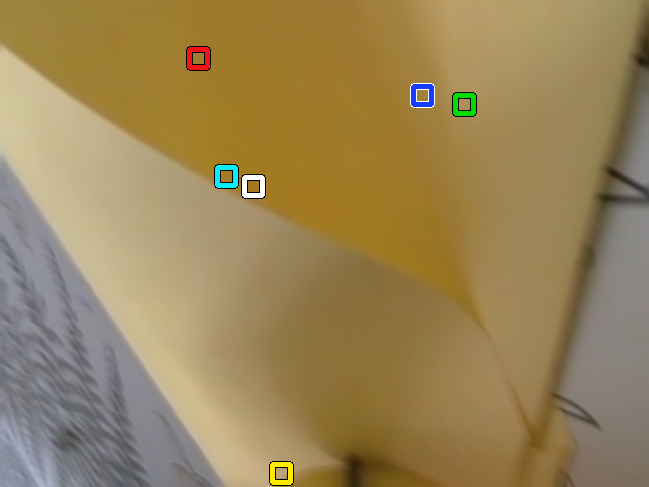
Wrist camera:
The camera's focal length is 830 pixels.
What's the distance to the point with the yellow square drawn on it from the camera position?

10.1 cm

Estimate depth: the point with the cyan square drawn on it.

7.4 cm

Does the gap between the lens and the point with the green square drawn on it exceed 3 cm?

Yes

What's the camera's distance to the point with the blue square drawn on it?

6.4 cm

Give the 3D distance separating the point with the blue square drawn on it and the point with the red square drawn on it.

2.1 cm

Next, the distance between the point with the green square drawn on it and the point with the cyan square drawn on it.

2.3 cm

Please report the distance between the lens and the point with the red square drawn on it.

7.2 cm

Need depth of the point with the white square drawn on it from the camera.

7.4 cm

